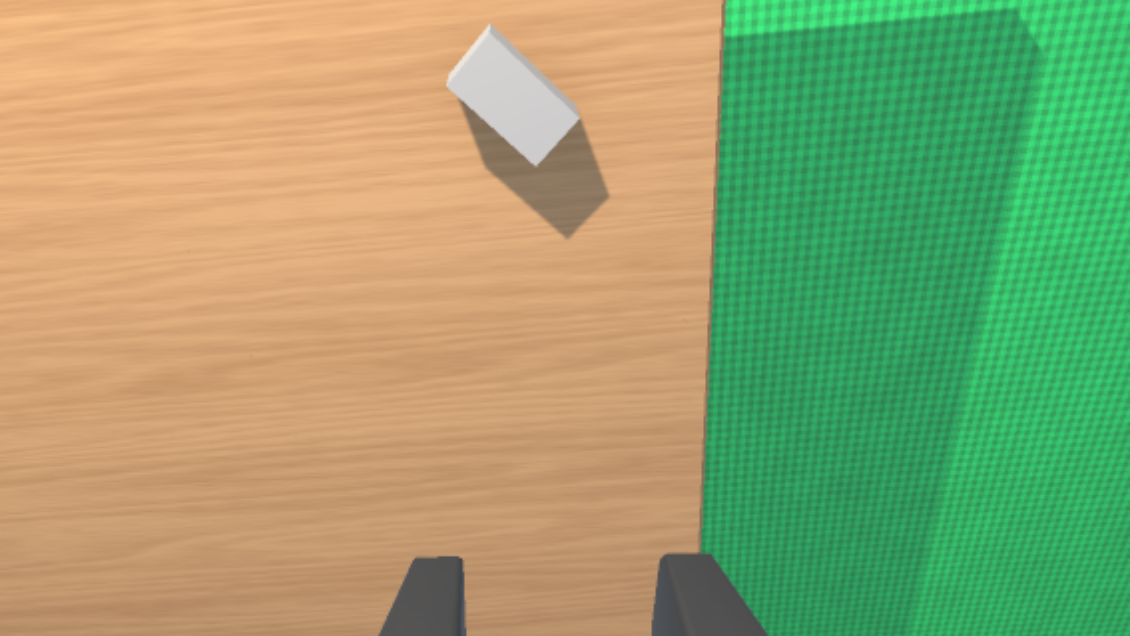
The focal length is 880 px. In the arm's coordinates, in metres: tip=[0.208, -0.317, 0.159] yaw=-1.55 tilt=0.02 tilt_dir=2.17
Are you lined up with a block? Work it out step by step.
Block: pixel (513, 96)
Spot straight below the gripper: (522, 128)
Error right in the picture ≈ -0.004 m
Error up in the picture ≈ 0.011 m
Picture right, in the arm's axes = (cos(yaw), sin(yaw)) = (cos(-1.55), sin(-1.55)) = (0.021, -1.000)
Picture up, in the arm's axes = (-sin(yaw), cos(yaw)) = (1.000, 0.021)
Move = error right × picture right + error up × picture up = -0.004 × (0.021, -1.000) + 0.011 × (1.000, 0.021) = (0.011, 0.004) m
Target = tip + move = (0.208, -0.317) + (0.011, 0.004) = (0.219, -0.313) m
Distance to move = √(0.011² + 0.004²) = 0.012 m
Lined up (within 0.02 m)? 0.012 < 0.02, so yes
